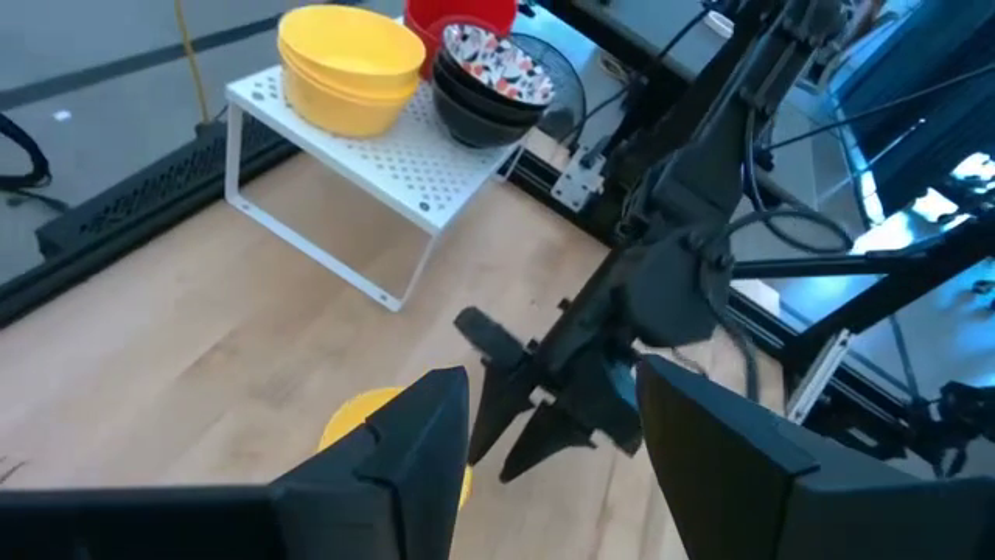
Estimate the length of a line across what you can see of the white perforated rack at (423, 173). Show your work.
Physical size: about 21.9 cm
Edges: (234, 82), (450, 225)
Size in the image = sqrt((450 - 234)^2 + (225 - 82)^2) = 259 px
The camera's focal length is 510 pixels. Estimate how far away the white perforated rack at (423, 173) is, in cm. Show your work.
Depth = focal length * physical size / size in the image = 510 * 21.9 / 259 = 43.1 cm
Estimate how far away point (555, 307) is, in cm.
62.8
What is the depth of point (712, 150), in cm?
36.6
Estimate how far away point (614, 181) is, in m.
0.723
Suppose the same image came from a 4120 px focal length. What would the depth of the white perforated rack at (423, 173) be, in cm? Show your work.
Depth = focal length * physical size / size in the image = 4120 * 21.9 / 259 = 348.4 cm
